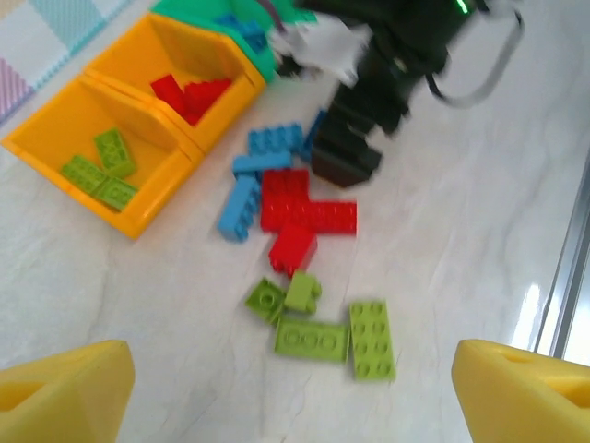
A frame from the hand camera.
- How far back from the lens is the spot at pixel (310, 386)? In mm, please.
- 306 mm
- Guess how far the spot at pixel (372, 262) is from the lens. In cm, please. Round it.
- 35 cm
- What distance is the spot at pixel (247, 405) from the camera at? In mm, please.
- 306 mm
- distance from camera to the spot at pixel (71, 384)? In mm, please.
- 69 mm
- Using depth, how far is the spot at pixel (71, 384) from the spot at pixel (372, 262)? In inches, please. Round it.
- 12 in
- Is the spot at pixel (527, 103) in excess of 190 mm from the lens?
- yes
